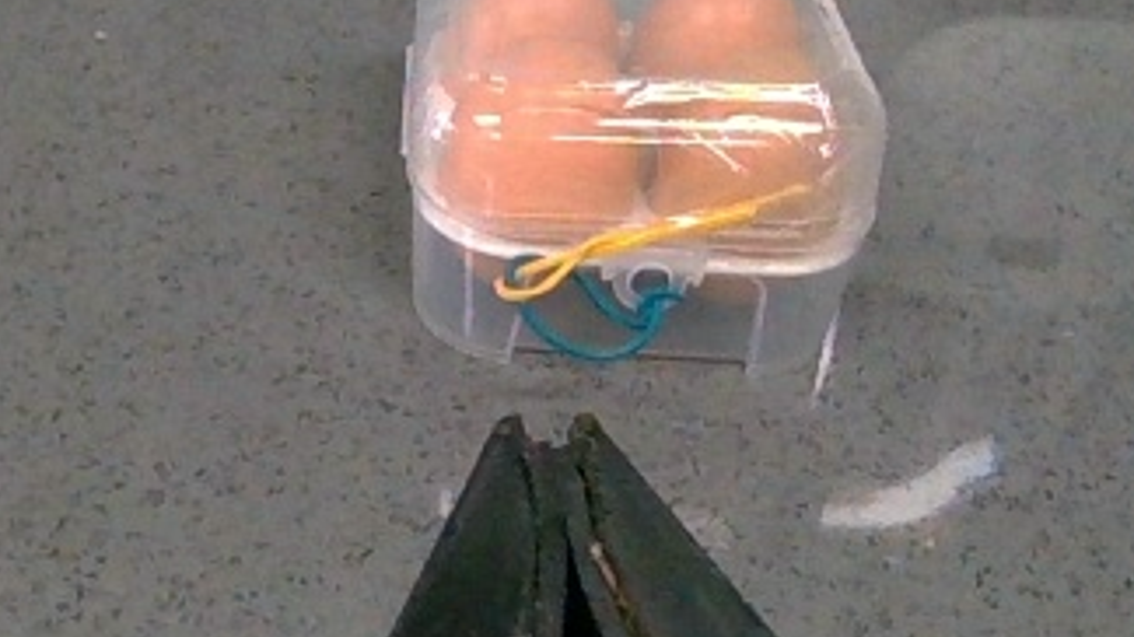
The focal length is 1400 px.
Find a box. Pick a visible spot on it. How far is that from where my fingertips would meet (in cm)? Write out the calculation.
Where the fingertips would meet: pixel (522, 469), depth: about 10.2 cm
Box: pixel (638, 99), depth: about 29.1 cm
Ahead = object depth - fingertip depth = 29.1 - 10.2 = 18.9 cm
Right of the fingertips: about 4.1 cm
Down from the fingertips: about -3.7 cm
Distance = sqrt(ahead^2 + right^2 + down^2) = sqrt(18.9^2 + 4.1^2 + (-3.7)^2) = 19.7 cm
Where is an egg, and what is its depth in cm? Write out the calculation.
Pixel: (726, 12)
Edges: (645, 15), (796, 15)
Apparent size = 796 - 645 = 151 px
Real size: about 3.4 cm
Depth = focal length * real size / apparent size = 1400 * 3.4 / 151 = 31.5 cm
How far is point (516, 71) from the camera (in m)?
0.29
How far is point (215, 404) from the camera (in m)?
0.29
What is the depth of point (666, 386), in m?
0.30
